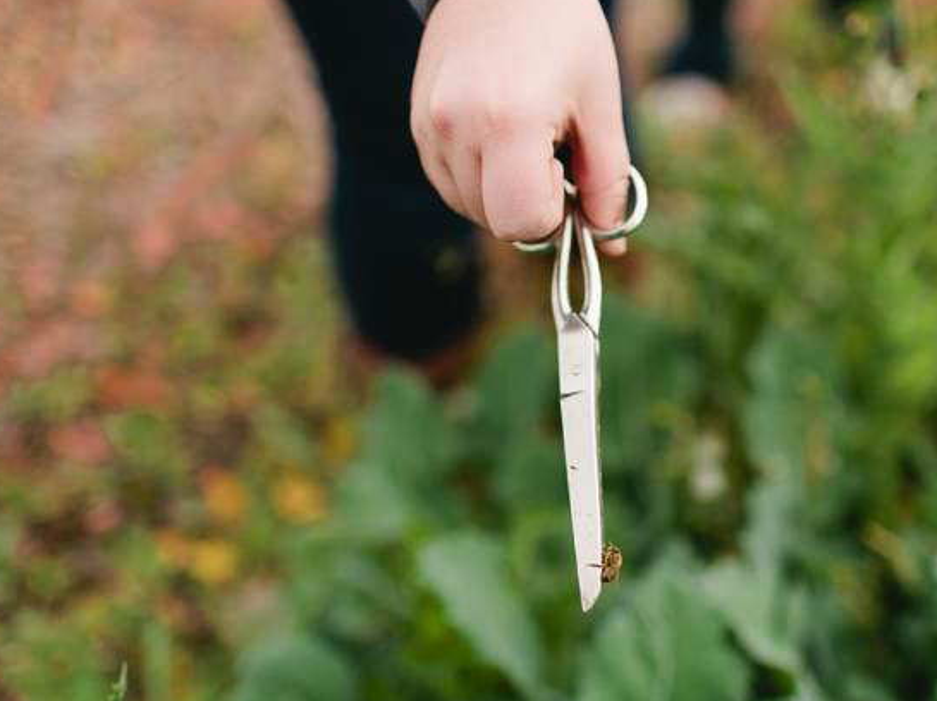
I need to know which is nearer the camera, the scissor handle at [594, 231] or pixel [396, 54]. The scissor handle at [594, 231] is nearer the lens.
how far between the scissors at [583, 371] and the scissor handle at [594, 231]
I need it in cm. My estimate is 6.9cm.
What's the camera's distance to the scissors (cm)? The camera is 36.8cm from the scissors.
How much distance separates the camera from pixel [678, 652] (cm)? Its depth is about 52.6cm.
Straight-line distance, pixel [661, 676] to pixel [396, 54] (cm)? Looks like 42.5cm.
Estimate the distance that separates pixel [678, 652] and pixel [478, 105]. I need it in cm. They're about 33.3cm apart.
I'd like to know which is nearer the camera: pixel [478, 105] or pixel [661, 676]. Pixel [478, 105] sits closer.
